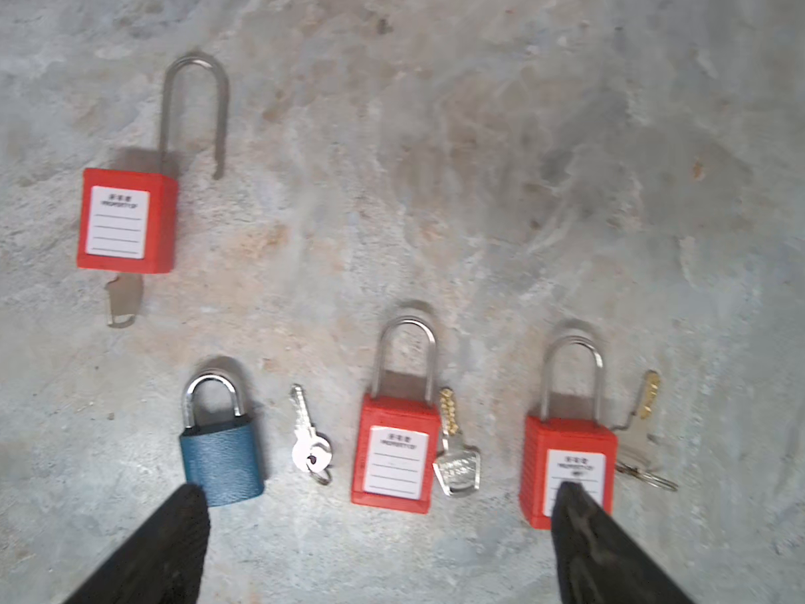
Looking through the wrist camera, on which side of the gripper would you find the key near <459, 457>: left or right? Right.
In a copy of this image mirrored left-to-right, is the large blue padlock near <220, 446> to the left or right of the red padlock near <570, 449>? Right.
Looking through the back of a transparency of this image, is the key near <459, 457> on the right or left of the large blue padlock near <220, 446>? Left.
